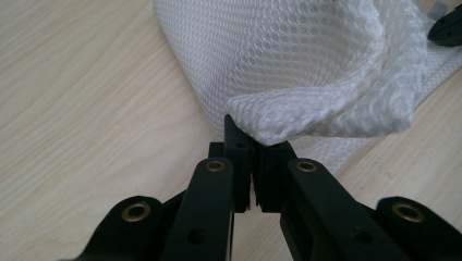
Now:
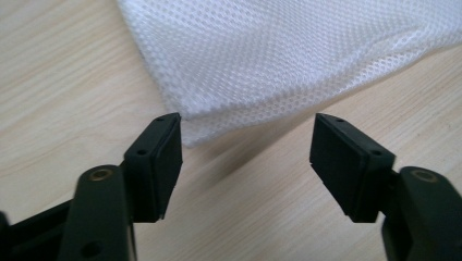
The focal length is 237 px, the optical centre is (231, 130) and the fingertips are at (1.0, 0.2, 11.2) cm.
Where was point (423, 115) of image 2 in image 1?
[362, 167]
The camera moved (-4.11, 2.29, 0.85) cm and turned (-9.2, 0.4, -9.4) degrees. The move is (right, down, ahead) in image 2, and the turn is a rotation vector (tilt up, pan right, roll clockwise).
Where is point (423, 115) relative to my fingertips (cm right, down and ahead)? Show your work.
In image 1: (362, 167)
Lens distortion: small
With the camera's turn undone = (362, 167) rotated by (9.2, -0.4, 9.4) degrees = (353, 149)
Shift in x = 353 - 423 = -70 px
Pixels from centre = 353 - 231 = 122 px
Depth = (focal length · move right - pixels from centre · move ahead) / shift = (237 · (-4.11) - 122 · 0.85) / (-70) = (-974.07 - 103.7) / (-70) = -1077.77 / (-70) = 15.4 cm
Right of the camera = (x - centre x) · depth / focal length = (423 - 231) · 15.4 / 237 = 12.5 cm
Down from the camera = (y - centre y) · depth / focal length = (115 - 130) · 15.4 / 237 = -1.0 cm
From the fingertips = (right, down, depth) - fingertips = (12.5, -1.0, 15.4) - (1.0, 0.2, 11.2) = (11.5, -1.2, 4.2) cm
Between the fingers? no
